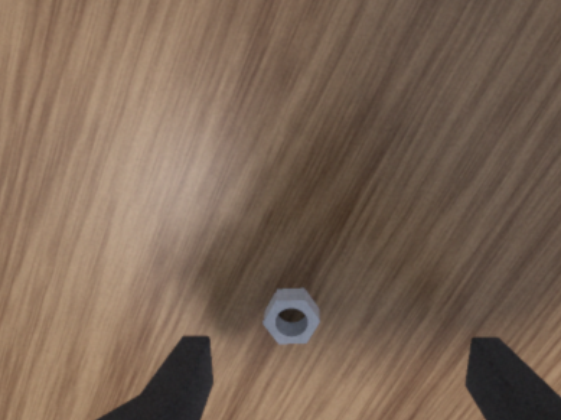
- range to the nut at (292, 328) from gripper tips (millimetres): 17
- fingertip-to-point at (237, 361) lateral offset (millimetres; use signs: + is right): -28
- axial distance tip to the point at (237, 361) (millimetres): 16
